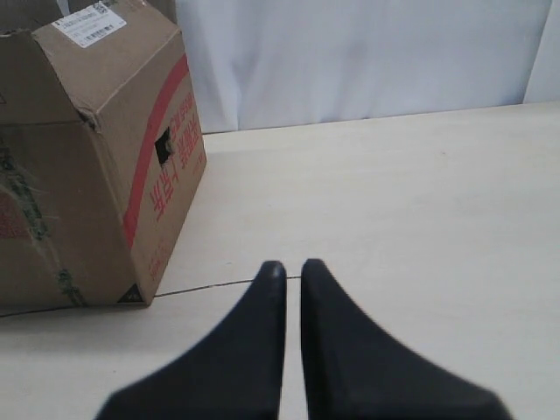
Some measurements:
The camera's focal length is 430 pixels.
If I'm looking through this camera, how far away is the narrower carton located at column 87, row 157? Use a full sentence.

Seen from the camera, the narrower carton located at column 87, row 157 lies at a depth of 306 millimeters.

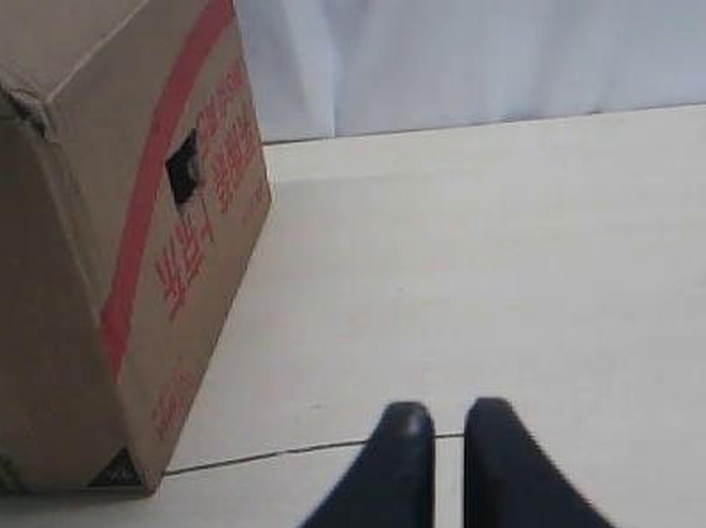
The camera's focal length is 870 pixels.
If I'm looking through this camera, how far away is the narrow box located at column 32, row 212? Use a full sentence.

Seen from the camera, the narrow box located at column 32, row 212 lies at a depth of 320 millimeters.

